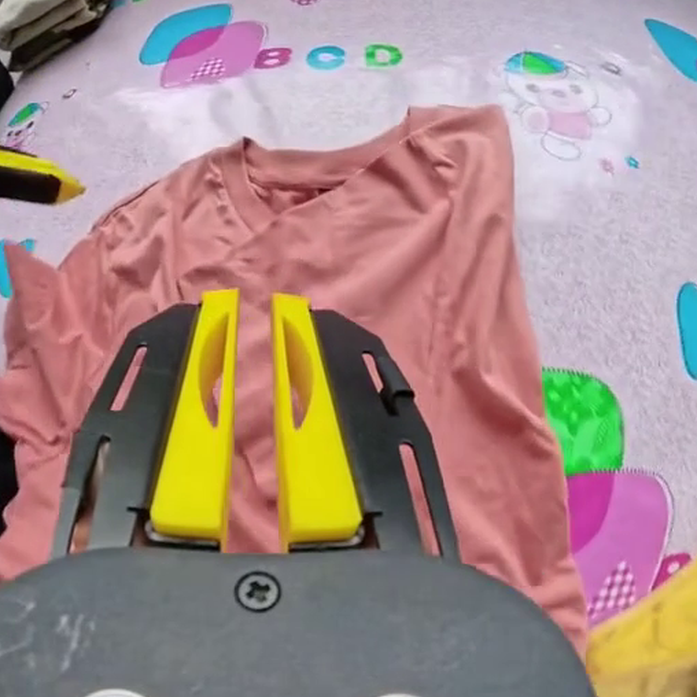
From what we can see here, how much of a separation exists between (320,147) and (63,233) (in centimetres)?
29.1

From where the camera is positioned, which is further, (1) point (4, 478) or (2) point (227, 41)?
(2) point (227, 41)

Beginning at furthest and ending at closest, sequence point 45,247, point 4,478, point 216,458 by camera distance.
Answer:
point 45,247
point 4,478
point 216,458

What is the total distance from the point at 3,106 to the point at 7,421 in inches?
24.27

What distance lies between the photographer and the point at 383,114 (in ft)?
1.060

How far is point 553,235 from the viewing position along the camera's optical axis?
0.287m

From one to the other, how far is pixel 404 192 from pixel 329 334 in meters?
0.236

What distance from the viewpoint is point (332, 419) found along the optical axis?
0.081 m

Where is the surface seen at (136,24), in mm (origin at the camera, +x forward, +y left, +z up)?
(408, 319, 525)

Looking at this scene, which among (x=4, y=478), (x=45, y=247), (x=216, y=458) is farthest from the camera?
(x=45, y=247)

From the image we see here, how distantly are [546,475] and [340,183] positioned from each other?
275 mm

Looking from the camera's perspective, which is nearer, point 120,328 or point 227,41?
point 120,328

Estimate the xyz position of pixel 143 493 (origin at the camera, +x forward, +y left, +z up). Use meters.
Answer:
(0.059, 0.034, -0.027)

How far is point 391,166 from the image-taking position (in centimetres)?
30.1

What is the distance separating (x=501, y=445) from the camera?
25.5cm

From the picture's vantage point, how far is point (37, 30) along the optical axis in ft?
1.188

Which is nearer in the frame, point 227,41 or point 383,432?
point 383,432

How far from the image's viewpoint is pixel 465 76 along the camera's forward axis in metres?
0.327

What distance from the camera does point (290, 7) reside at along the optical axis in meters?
0.375

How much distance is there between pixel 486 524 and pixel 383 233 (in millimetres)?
222

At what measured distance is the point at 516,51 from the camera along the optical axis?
0.331 m

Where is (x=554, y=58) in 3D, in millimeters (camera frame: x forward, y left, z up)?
(327, -254, 303)
